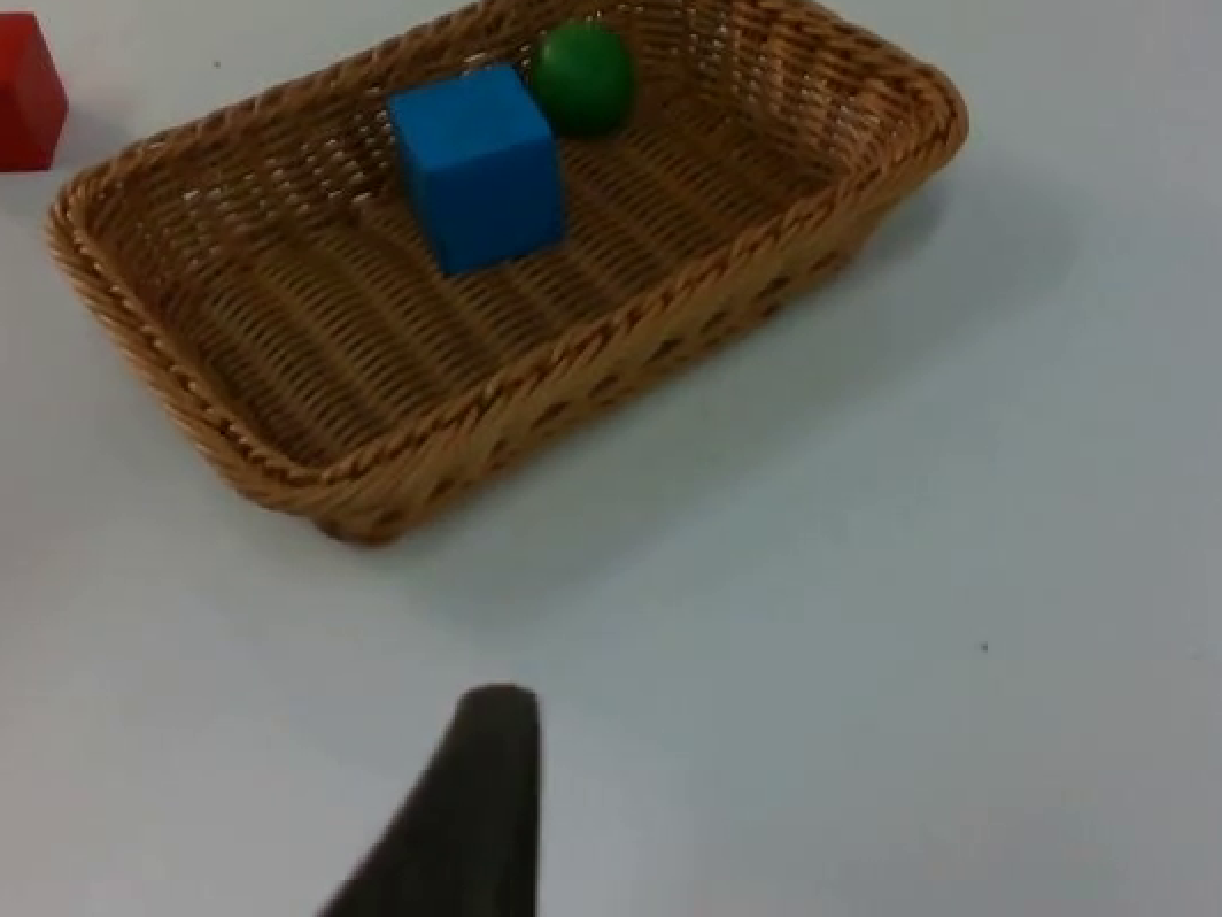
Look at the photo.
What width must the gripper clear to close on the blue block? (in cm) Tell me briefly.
5.3cm wide.
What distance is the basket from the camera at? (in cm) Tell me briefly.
Looks like 53.1cm.
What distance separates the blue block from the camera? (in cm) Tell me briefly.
It's about 49.1cm away.
